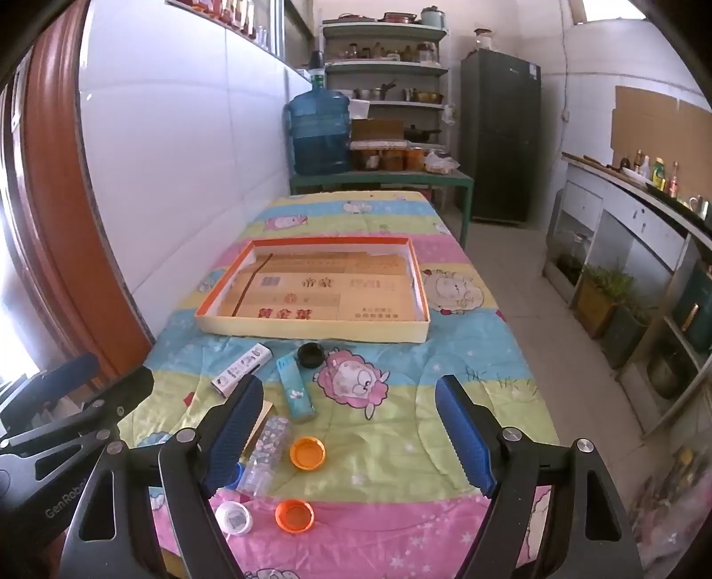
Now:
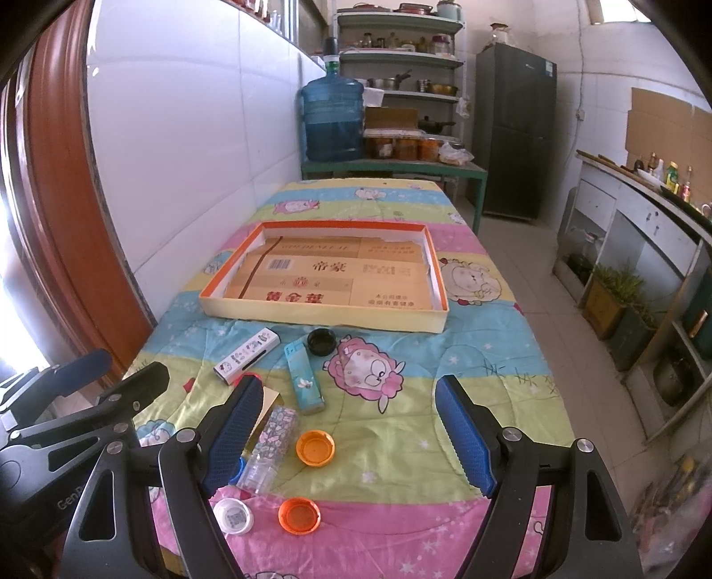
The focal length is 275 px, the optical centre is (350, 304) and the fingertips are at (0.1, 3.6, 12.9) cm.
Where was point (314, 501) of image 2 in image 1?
[308, 502]
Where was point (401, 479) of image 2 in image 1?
[388, 480]
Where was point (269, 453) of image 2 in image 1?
[265, 459]
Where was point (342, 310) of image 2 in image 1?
[330, 324]
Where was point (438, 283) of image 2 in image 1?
[420, 295]
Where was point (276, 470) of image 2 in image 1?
[272, 474]
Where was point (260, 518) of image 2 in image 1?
[259, 519]
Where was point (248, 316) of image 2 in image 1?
[242, 333]
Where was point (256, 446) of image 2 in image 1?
[253, 453]
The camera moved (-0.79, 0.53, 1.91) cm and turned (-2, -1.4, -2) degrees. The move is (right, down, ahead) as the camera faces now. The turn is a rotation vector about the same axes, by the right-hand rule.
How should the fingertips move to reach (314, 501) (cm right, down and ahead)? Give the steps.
Same point in image 1: (308, 502)
Lens distortion: too large to triangulate
Depth by eye: about 16.6 cm
Right of the camera: about -2.7 cm
Down from the camera: about 14.7 cm
From the fingertips = (right, down, depth) - fingertips = (-2.7, 14.7, 16.6) - (0.1, 3.6, 12.9) = (-2.8, 11.1, 3.7) cm
Would closing now pinch that exact spot? no
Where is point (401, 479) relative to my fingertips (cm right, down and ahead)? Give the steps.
Same point in image 1: (388, 480)
Lens distortion: too large to triangulate
Depth by eye: about 17.9 cm
Right of the camera: about 3.9 cm
Down from the camera: about 13.5 cm
From the fingertips = (right, down, depth) - fingertips = (3.9, 13.5, 17.9) - (0.1, 3.6, 12.9) = (3.8, 9.9, 5.0) cm
Would closing now pinch that exact spot? no
